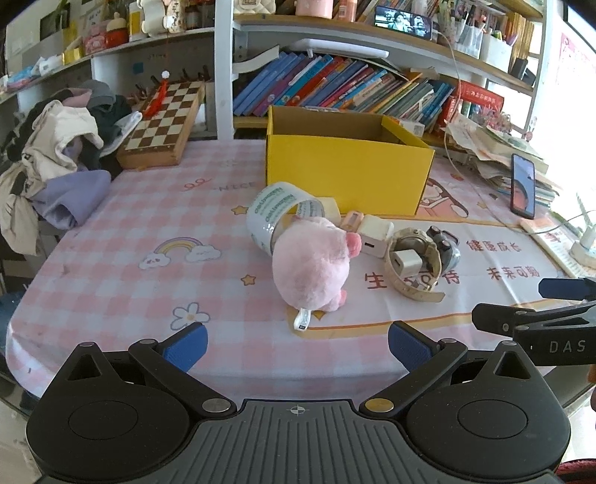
> Which is the more distant of the spot at 75,242 and the spot at 387,62?
A. the spot at 387,62
B. the spot at 75,242
A
> how far apart the spot at 493,398 and the spot at 454,114
A. 593 mm
B. 900 mm
B
> Is the spot at 248,63 located more distant from the camera compared to the spot at 454,114?
A. Yes
B. No
B
